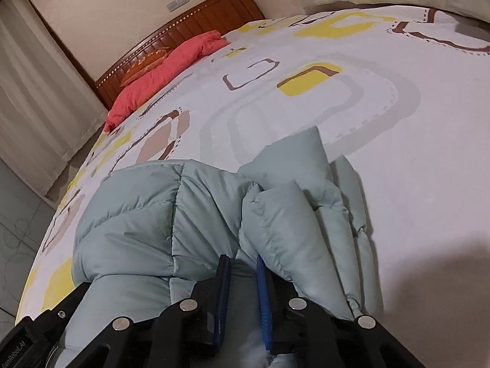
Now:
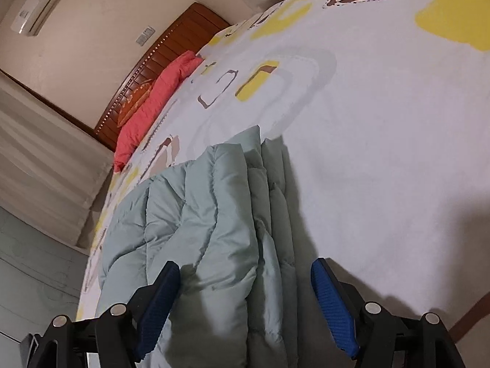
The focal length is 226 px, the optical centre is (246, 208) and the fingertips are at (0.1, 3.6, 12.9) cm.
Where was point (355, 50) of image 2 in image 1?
[438, 90]
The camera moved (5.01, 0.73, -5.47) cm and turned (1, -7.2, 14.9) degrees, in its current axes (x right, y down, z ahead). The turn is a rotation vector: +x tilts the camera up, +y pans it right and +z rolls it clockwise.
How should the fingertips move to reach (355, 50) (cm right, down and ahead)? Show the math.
In image 1: (438, 90)
Lens distortion: too large to triangulate
Depth by eye: about 16.1 cm
Right of the camera: about 10.8 cm
Down from the camera: about -15.6 cm
Offset = (right, down, depth) - fingertips = (10.8, -15.6, 16.1) - (0.1, 3.6, 12.9) = (10.7, -19.2, 3.2) cm
Would the fingertips close on that exact spot? no
